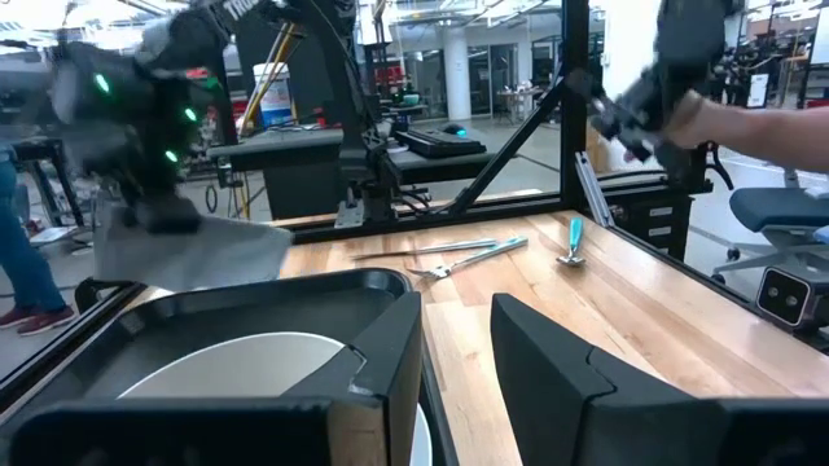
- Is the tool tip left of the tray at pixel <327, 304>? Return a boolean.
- False
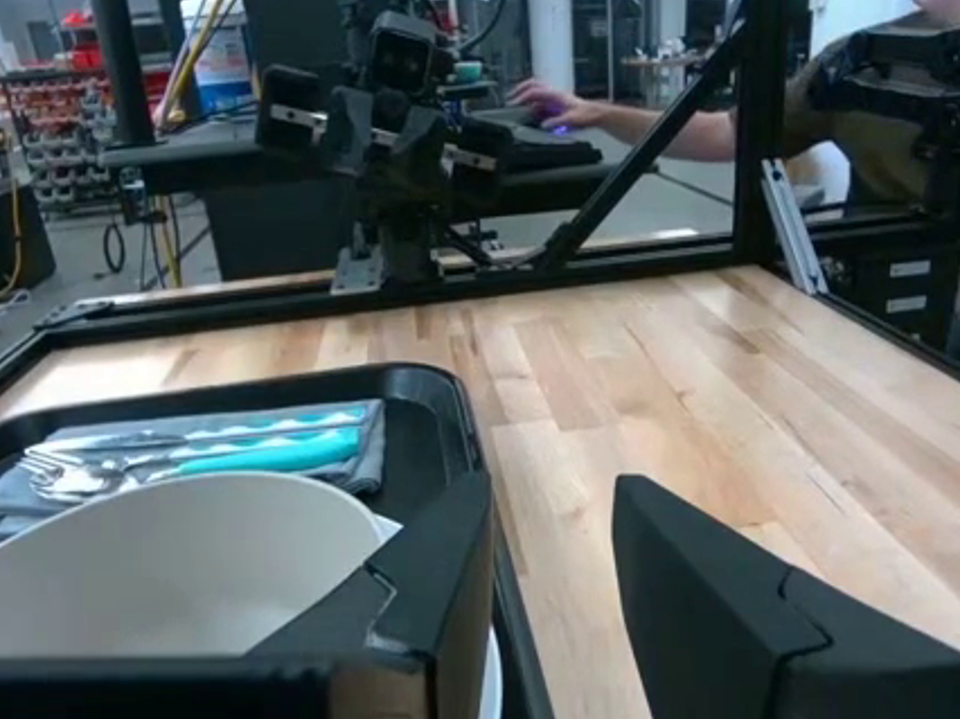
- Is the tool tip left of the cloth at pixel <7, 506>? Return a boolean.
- False
